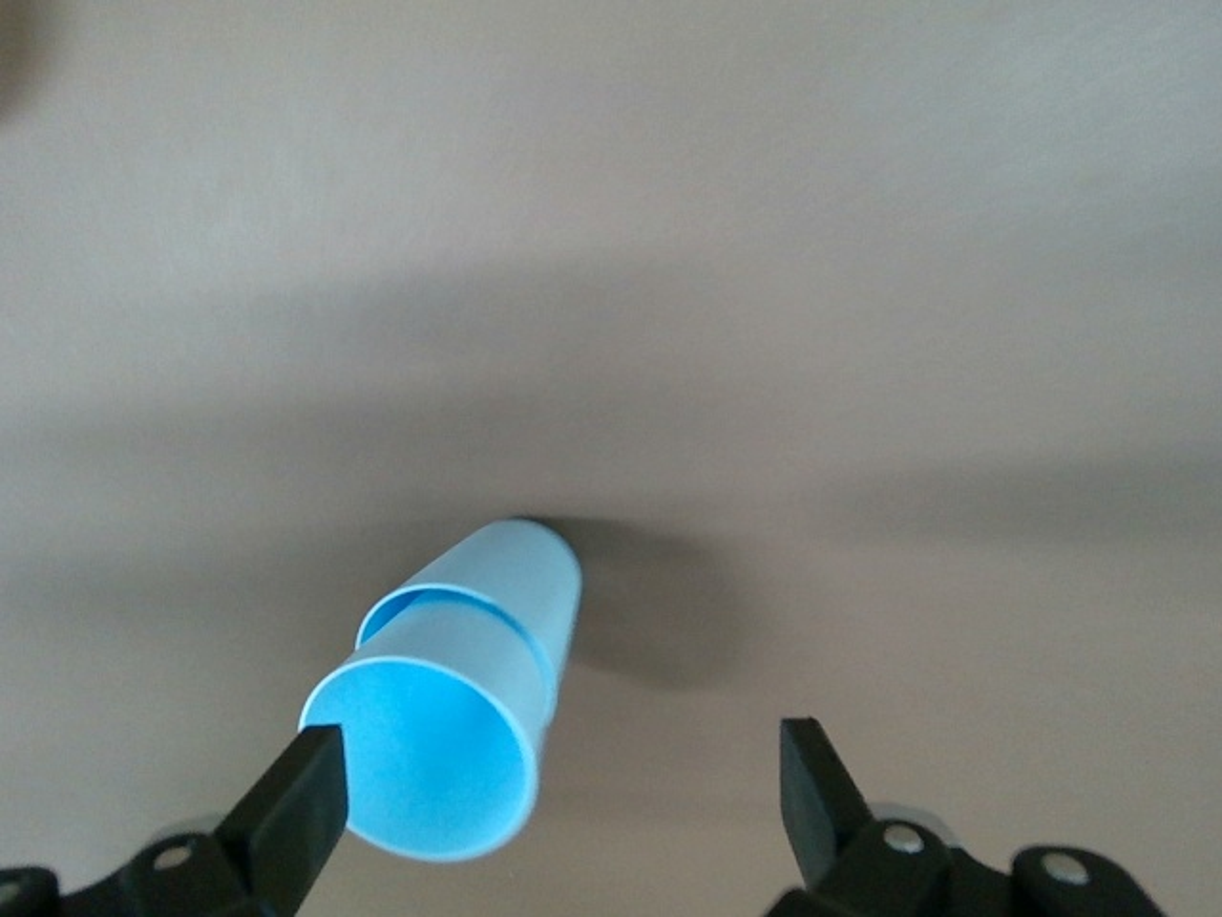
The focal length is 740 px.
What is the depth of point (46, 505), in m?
0.38
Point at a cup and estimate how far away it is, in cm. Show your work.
Location: (443, 696)
Edges: (397, 852), (466, 539)
Apparent size = sqrt((466 - 397)**2 + (852 - 539)**2) = 321 px
Actual size ~ 11.7 cm
Distance = focal length * actual size / apparent size = 740 * 11.7 / 321 = 27.0 cm
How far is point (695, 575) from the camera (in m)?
0.33
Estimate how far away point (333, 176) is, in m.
0.30
